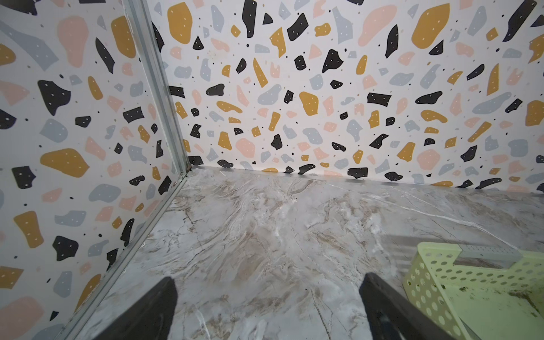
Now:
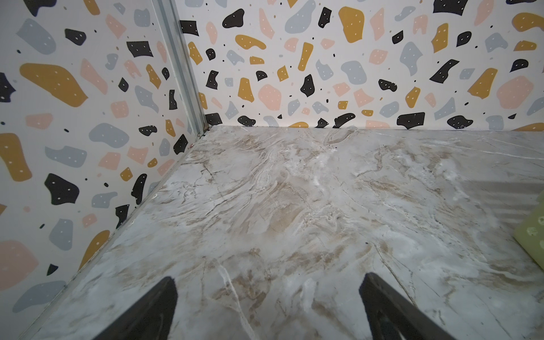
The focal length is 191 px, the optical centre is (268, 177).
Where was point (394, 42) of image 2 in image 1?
[341, 118]
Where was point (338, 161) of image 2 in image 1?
[296, 212]
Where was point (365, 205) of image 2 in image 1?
[310, 256]
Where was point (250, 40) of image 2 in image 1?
[229, 106]
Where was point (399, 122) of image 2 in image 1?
[349, 173]
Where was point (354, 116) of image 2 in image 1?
[314, 166]
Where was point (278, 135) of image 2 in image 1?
[251, 182]
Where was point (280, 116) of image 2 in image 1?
[254, 162]
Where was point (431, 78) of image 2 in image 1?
[370, 145]
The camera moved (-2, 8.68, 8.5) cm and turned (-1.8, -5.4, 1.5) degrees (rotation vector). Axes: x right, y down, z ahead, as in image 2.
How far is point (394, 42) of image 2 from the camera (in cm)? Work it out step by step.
Same point in image 1: (341, 118)
Lens distortion: small, but non-square pixels can throw off triangulation
Estimated depth: about 36.9 cm
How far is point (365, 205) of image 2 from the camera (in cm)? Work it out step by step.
Same point in image 1: (310, 256)
Lens distortion: small, but non-square pixels can throw off triangulation
Estimated depth: about 26.5 cm
